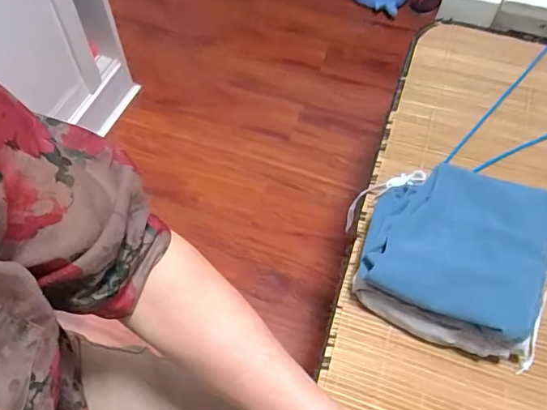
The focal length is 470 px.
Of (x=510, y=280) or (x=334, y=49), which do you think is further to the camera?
(x=334, y=49)

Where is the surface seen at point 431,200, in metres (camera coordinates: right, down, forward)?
(0.196, -0.005, 0.584)

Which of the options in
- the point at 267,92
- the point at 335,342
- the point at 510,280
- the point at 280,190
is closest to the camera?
the point at 510,280

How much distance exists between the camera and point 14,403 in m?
0.239

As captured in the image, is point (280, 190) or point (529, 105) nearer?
point (529, 105)

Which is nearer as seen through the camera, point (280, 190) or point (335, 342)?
point (335, 342)

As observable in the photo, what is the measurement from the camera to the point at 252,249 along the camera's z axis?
108.0 cm

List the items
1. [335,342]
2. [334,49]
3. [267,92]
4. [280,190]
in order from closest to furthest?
[335,342], [280,190], [267,92], [334,49]

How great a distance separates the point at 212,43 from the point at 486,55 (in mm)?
997

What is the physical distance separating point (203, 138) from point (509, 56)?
0.765 meters

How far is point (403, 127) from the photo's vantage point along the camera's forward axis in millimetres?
780

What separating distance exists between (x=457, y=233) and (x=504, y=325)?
4.48 inches

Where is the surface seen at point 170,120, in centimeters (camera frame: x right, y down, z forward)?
(-29.8, -24.4, 135.1)

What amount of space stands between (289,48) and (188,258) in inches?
52.43

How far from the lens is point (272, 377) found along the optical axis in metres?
0.318

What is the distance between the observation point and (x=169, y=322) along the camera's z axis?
336 mm

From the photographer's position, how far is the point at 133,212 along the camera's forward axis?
319 millimetres

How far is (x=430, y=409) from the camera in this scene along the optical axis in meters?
0.531

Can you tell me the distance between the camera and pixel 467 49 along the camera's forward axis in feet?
2.826

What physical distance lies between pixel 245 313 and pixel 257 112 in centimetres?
107.7

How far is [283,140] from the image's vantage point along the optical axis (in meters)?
1.293

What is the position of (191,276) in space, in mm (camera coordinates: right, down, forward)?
(-61, 53, 342)

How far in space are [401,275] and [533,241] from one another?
163mm
